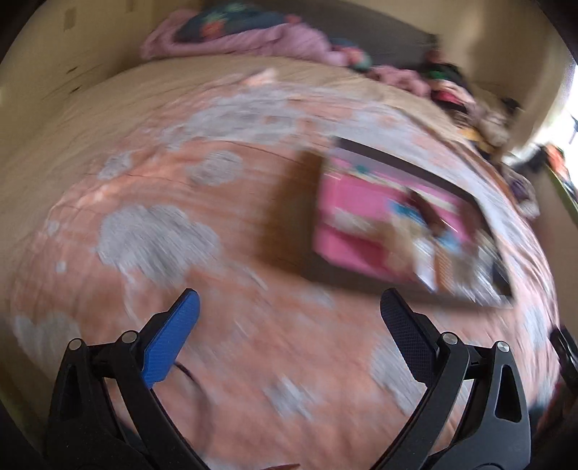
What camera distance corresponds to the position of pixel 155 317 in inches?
3.00

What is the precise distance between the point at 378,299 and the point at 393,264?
0.042 m

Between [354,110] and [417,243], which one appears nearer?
[417,243]

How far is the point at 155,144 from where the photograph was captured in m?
0.296

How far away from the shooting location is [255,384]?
0.141 m

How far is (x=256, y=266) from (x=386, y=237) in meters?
0.139

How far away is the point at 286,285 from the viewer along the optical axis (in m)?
0.193

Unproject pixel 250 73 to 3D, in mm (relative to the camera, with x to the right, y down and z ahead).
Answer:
(-121, -494, 567)

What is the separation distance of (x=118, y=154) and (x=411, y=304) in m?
0.453

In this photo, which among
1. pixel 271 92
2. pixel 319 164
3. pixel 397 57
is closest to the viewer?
pixel 319 164

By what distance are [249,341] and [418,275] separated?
178mm

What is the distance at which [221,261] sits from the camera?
19.7cm

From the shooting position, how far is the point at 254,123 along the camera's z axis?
14.75 inches

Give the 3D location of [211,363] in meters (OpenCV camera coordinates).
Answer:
(-0.061, 0.105, 0.145)

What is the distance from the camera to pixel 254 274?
0.639 ft

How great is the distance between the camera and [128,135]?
12.43 inches

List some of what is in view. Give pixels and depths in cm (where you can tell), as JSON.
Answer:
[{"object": "flat pink box", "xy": [405, 217]}, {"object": "bedspread", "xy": [253, 344], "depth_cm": 16.0}]

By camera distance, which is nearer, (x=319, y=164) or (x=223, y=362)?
(x=223, y=362)
